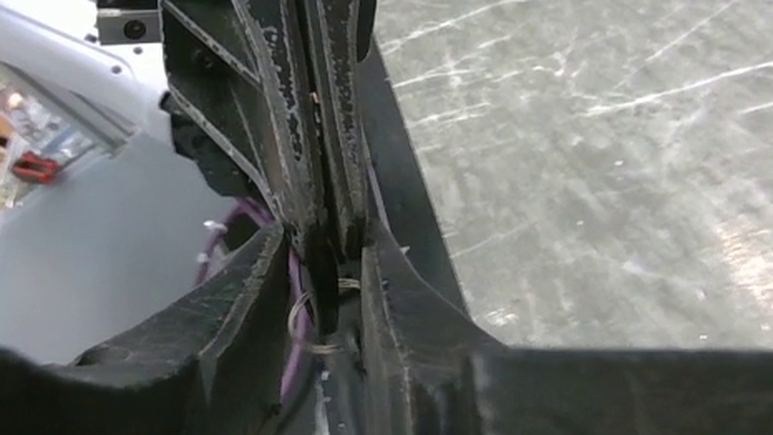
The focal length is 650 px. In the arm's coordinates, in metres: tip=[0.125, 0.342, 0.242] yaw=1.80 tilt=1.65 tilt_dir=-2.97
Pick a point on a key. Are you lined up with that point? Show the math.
Key: pixel (327, 298)
Where the gripper would land if it went straight down: (325, 233)
Error right in the image ~ 0.001 m
Error up in the image ~ -0.018 m
Image right, in the arm's axes = (cos(yaw), sin(yaw)) = (cos(1.80), sin(1.80)) = (-0.227, 0.974)
Image up, in the arm's axes = (-sin(yaw), cos(yaw)) = (-0.974, -0.227)
Move = error right * image right + error up * image up = 0.001 * (-0.227, 0.974) + (-0.018) * (-0.974, -0.227) = (0.017, 0.005) m
Target = tip + move = (0.125, 0.342) + (0.017, 0.005) = (0.142, 0.347) m
Length of the move = sqrt(0.017**2 + 0.005**2) = 0.018 m
Lined up (within 0.02 m)? 0.018 < 0.02, so yes
